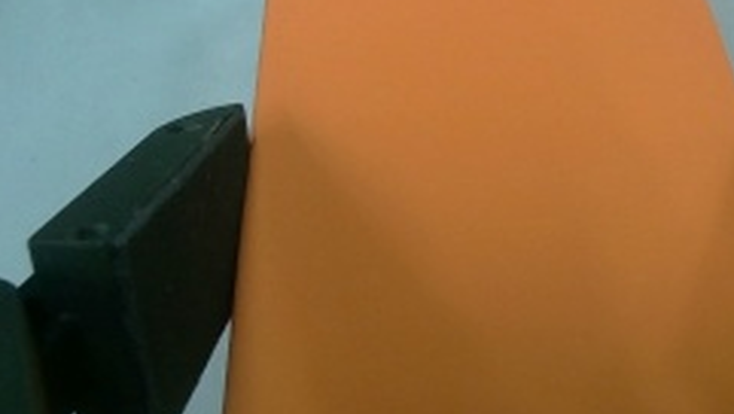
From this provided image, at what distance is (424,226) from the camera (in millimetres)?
82

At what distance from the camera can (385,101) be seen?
9.1cm

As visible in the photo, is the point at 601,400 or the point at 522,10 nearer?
the point at 601,400

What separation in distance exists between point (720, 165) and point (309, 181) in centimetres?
5.3

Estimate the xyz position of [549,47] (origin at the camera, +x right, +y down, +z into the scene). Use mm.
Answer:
(26, -23, 91)

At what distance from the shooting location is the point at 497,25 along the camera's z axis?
0.094 meters

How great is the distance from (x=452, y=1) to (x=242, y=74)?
3.35 inches

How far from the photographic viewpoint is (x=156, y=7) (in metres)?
0.197

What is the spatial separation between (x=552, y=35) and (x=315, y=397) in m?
0.058

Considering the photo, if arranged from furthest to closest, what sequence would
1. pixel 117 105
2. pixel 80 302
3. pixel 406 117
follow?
pixel 117 105, pixel 406 117, pixel 80 302

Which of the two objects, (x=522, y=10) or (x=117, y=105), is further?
(x=117, y=105)

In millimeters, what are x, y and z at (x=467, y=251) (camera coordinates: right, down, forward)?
(12, 5, 79)

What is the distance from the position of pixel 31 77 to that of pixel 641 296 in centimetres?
19.0

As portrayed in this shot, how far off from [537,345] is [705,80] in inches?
1.77

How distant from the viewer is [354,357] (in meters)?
0.076

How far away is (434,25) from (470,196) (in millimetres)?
28

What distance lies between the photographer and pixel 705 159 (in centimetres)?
8.1

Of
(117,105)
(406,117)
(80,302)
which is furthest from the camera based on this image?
(117,105)

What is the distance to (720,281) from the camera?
74 millimetres

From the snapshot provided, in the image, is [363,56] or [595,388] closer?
[595,388]

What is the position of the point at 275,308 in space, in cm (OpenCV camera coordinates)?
(-1.0, 1.2, 8.0)

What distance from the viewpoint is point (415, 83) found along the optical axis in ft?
0.299

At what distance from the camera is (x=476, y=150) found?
8.5 centimetres
